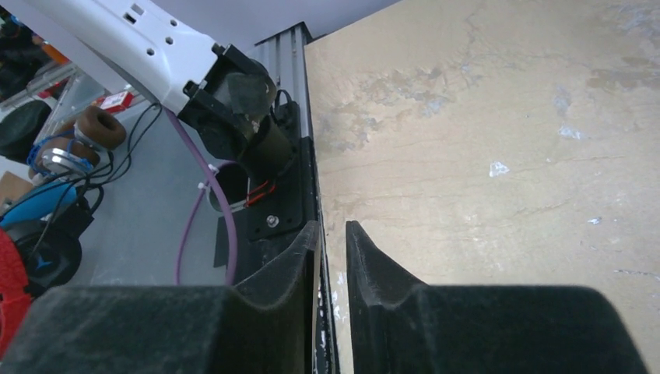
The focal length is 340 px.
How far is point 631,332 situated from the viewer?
220 millimetres

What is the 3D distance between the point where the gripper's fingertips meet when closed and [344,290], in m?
0.181

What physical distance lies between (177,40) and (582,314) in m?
0.327

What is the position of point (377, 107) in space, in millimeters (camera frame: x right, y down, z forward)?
(51, -105, 416)

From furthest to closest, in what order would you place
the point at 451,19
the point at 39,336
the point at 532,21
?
the point at 451,19, the point at 532,21, the point at 39,336

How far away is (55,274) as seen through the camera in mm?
444

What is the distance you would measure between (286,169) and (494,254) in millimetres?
237

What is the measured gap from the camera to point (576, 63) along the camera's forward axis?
0.335m

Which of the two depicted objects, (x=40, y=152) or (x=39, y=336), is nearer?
(x=39, y=336)

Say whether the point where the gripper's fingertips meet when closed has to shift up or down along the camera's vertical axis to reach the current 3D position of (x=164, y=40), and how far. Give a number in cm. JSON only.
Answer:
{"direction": "up", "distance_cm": 14.1}

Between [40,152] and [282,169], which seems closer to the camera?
[282,169]

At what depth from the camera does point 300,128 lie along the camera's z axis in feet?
1.467

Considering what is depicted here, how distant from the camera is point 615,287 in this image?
23.5 centimetres

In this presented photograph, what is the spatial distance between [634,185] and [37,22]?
930 millimetres

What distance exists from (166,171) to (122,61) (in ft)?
0.868

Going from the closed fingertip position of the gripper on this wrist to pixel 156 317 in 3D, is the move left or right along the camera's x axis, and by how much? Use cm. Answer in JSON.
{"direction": "left", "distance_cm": 1.6}

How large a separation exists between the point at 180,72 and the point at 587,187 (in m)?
0.350

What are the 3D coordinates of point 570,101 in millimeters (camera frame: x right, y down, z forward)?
(223, -86, 317)

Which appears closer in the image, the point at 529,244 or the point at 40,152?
the point at 529,244

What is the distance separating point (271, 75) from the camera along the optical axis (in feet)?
1.777

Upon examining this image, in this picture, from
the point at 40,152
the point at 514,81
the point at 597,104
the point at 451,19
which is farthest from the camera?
the point at 40,152

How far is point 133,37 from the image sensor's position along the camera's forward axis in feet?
0.865

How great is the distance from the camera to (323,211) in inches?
14.55

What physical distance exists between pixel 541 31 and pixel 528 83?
0.260ft

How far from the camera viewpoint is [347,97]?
0.447 metres

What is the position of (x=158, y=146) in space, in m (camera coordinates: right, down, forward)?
(-0.296, -0.076, 0.558)

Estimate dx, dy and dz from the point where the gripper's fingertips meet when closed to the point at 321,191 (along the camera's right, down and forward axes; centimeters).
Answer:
(-1.6, -1.7, 23.6)
